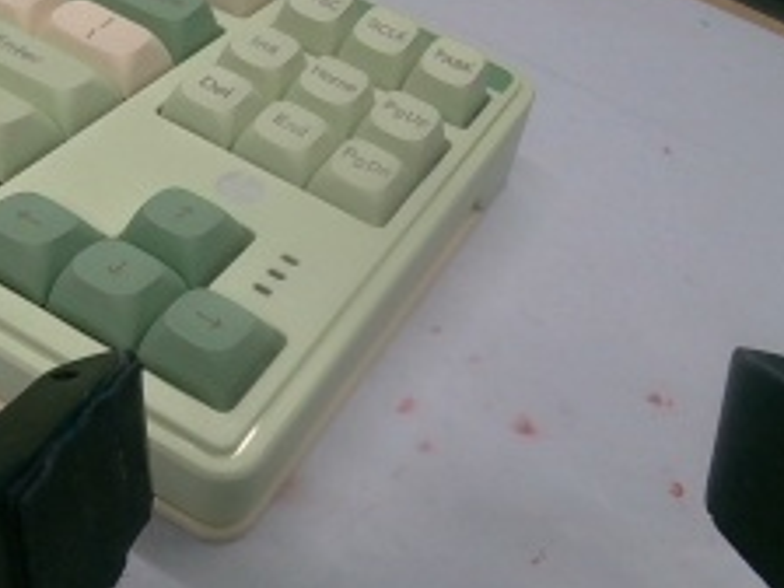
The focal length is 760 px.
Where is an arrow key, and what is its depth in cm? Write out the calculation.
Location: (131, 274)
Edge pixels: (71, 260), (152, 320)
Size in the image = sqrt((152 - 71)**2 + (320 - 260)**2) = 101 px
Physical size ~ 1.7 cm
Depth = focal length * physical size / size in the image = 760 * 1.7 / 101 = 12.8 cm
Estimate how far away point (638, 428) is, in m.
0.182
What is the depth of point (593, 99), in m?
0.285
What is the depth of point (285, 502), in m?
0.145
